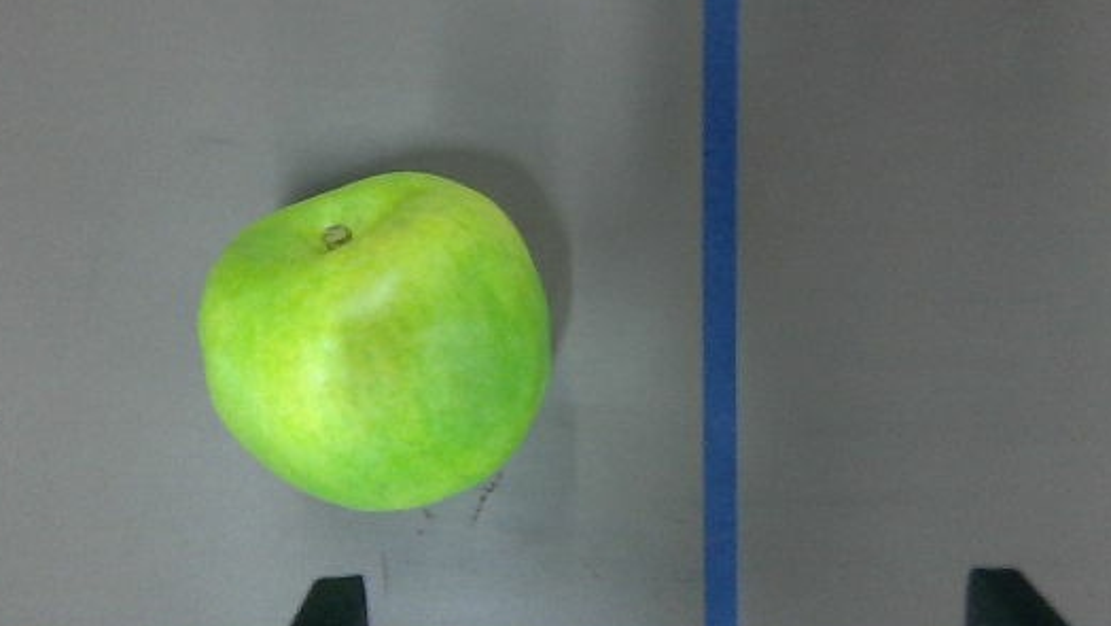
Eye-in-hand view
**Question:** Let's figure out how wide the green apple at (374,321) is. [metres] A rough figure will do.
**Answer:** The width of the green apple at (374,321) is 0.08 metres.

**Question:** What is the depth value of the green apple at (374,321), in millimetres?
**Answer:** The depth of the green apple at (374,321) is 218 millimetres.

